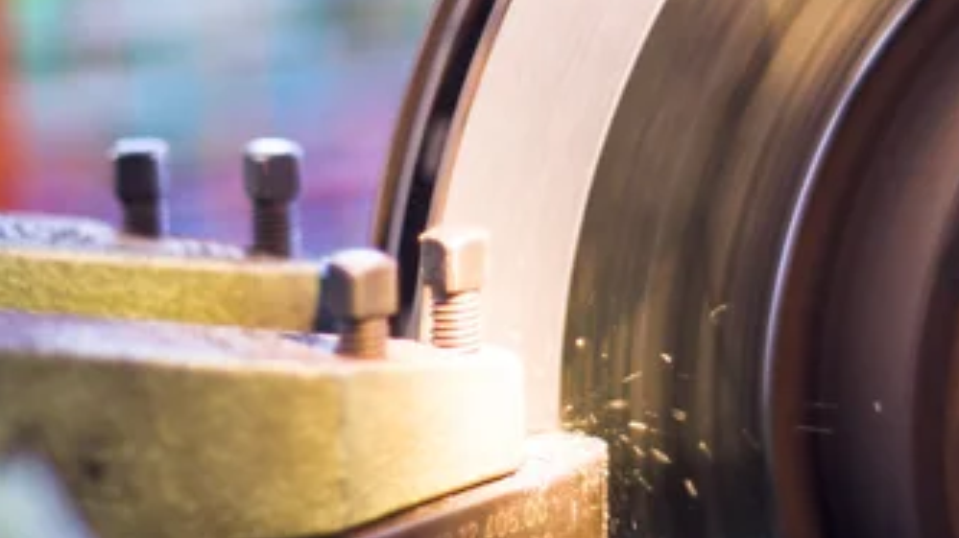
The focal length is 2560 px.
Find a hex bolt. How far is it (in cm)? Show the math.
Location: (456, 286)
Opposite edges: (456, 228), (456, 349)
Size in the image = 349 - 228 = 121 px
Actual size ≈ 1.9 cm
Depth = focal length · actual size / size in the image = 2560 · 1.9 / 121 = 40.2 cm
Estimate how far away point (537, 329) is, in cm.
42.9
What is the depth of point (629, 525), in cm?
42.6
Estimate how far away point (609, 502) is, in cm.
42.5
